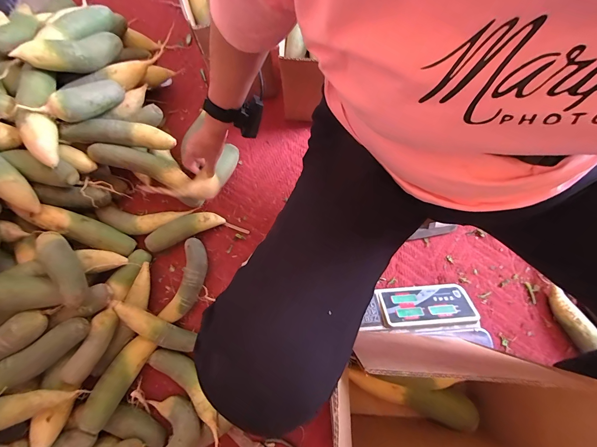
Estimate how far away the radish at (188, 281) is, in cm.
64.3
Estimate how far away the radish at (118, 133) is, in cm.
61.7
